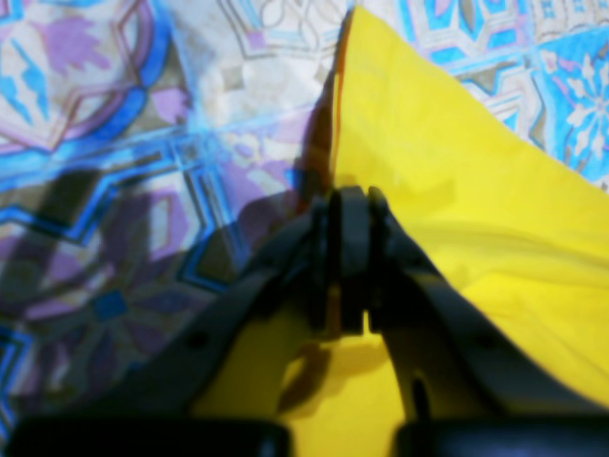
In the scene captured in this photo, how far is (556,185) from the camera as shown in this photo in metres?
0.167

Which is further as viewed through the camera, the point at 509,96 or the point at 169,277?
the point at 509,96

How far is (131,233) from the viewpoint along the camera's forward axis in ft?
0.388

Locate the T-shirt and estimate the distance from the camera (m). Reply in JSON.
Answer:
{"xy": [507, 254], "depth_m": 0.158}

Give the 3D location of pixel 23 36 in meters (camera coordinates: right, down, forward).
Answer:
(-0.079, -0.055, 0.108)

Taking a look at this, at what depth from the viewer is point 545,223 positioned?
0.561 ft

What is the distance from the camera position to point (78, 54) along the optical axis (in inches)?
4.43

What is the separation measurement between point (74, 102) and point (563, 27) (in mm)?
238

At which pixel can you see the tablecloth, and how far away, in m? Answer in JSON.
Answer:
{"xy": [96, 158], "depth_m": 0.115}

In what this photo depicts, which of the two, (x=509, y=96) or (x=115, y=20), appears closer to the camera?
(x=115, y=20)

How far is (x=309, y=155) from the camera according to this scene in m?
0.135

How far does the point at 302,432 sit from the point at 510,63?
0.197m

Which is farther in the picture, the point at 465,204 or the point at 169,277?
the point at 465,204

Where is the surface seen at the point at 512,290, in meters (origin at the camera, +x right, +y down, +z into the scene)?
(0.109, 0.033, 0.168)

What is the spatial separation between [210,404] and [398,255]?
5.3 centimetres

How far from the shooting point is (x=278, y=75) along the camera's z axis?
0.429ft

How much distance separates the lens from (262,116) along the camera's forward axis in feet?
0.426

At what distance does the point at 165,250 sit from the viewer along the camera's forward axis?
0.121 metres

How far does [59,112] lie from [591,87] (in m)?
0.261
